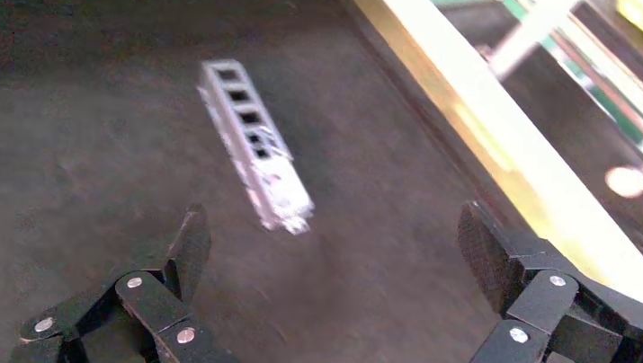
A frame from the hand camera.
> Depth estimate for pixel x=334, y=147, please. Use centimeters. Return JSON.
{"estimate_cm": 33.3}
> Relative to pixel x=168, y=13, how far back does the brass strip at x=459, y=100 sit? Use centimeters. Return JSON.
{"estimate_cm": 10.3}
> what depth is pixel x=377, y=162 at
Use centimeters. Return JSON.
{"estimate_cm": 34.4}
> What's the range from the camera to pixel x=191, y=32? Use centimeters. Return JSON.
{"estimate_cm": 32.8}
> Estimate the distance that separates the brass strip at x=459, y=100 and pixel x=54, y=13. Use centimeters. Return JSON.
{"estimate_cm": 37.6}
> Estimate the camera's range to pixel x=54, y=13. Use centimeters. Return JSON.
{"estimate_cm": 28.0}
